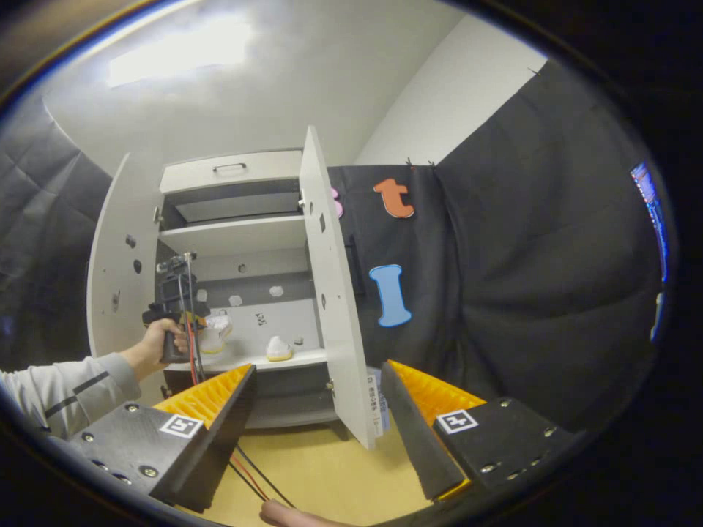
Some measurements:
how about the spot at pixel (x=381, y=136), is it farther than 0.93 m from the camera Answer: yes
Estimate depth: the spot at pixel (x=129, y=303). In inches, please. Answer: Around 14.5 in.
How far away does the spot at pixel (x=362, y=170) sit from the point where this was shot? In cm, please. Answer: Approximately 124.8 cm.
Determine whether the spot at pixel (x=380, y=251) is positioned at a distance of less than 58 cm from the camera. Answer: no
